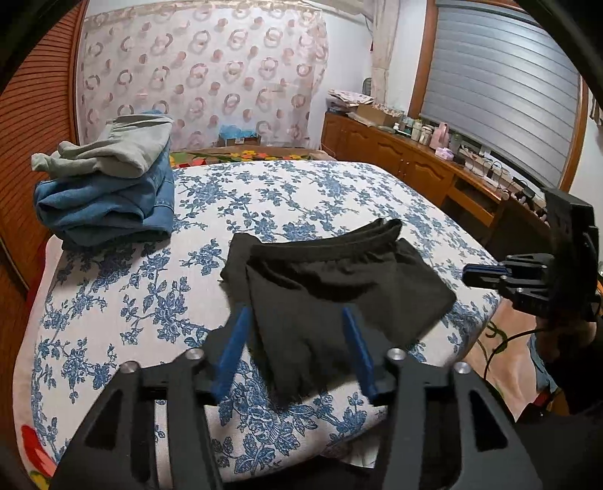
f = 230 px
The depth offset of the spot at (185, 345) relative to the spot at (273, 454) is two inches.
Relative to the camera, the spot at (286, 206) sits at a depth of thirteen inches.
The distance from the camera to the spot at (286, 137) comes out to seventy-seven inches.
